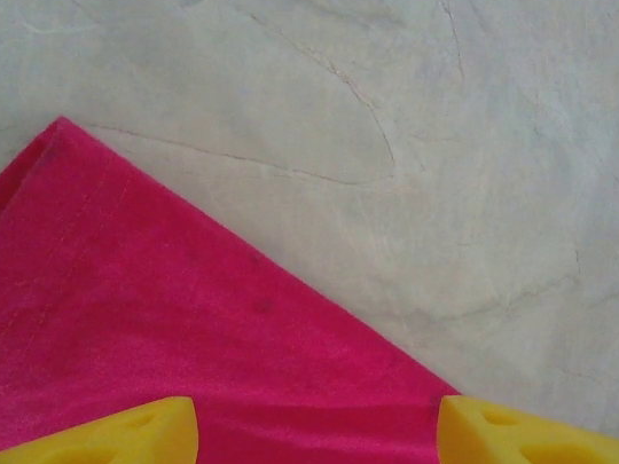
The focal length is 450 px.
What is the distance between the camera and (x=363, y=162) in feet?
0.61

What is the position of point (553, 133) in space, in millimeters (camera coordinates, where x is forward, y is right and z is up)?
(247, 134, 54)

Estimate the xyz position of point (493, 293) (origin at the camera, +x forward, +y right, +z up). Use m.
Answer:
(0.243, 0.100, -0.034)

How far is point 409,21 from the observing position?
18.8 centimetres

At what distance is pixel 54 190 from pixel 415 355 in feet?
0.56

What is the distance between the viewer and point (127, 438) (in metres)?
0.07

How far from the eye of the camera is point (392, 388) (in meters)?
0.21

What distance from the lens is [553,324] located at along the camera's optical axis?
277 millimetres

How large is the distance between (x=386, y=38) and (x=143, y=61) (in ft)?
0.32

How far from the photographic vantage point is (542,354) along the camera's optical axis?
10.87 inches

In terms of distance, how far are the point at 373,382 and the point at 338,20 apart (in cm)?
15.2

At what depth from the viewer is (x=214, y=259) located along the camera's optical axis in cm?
15.7

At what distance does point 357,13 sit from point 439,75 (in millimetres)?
49

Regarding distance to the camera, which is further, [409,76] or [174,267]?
[409,76]

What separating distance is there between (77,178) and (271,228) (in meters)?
0.07

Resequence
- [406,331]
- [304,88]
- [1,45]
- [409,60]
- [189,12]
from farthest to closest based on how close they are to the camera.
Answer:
1. [406,331]
2. [409,60]
3. [304,88]
4. [189,12]
5. [1,45]

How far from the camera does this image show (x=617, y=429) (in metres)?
0.35

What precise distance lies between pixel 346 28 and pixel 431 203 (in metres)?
0.09

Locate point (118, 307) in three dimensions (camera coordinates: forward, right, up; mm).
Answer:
(143, -61, -24)

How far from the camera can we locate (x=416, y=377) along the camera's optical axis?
0.22m

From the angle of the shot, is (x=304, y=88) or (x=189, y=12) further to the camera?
(x=304, y=88)

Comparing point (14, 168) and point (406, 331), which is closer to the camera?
point (14, 168)

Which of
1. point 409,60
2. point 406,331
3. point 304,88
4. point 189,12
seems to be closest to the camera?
point 189,12
